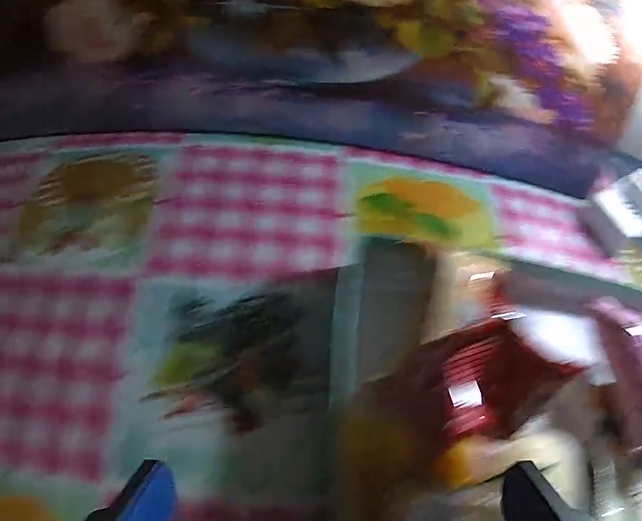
- Let me know the depth of point (204, 430). (in cm) No need to be exact.
- 20 cm
- Which of point (385, 162) or point (547, 485) is the shorter distance from the camera?
- point (547, 485)
- How far is point (569, 292) from me, looking through this camera, in cm? No need to be exact.
- 27 cm
- What is the distance between point (242, 330) and point (330, 222), measured point to point, in cm? No need to be exact.
- 10 cm
